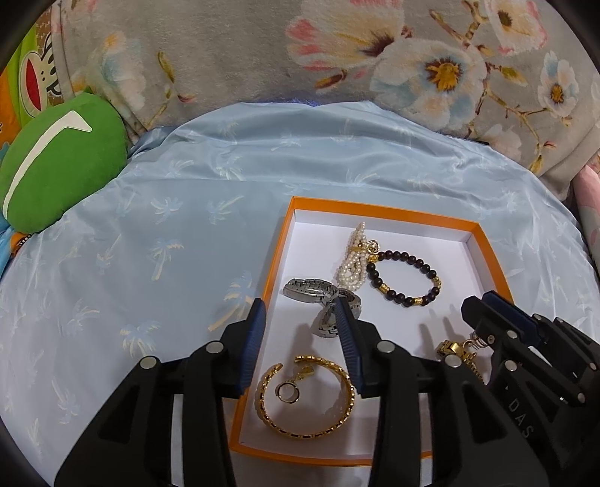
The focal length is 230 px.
The orange box at 279,259 is at a depth of 177 mm.
The point at 471,145 and the blue sheet at 169,225 are 521 mm apart.
The straight-line distance between the orange box at 279,259 and the floral blanket at 263,49 is 330 mm.
Judging by eye, the blue sheet at 169,225 is 231 mm from the camera.
The floral blanket at 263,49 has a depth from the camera of 262 mm.
Seen from the camera, the point at 471,145 lies further off than the point at 354,51 by about 72 mm.
The segment joining the point at 327,311 and the point at 354,51 has a length of 363 mm.
